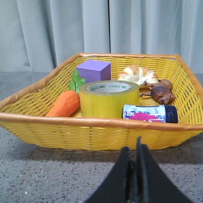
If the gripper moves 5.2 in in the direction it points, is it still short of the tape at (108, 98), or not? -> Yes
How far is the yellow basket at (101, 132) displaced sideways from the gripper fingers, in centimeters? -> 3.9 cm to the left
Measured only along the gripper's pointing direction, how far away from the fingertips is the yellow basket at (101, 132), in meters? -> Roughly 0.139 m
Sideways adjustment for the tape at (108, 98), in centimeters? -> 4.0 cm to the left
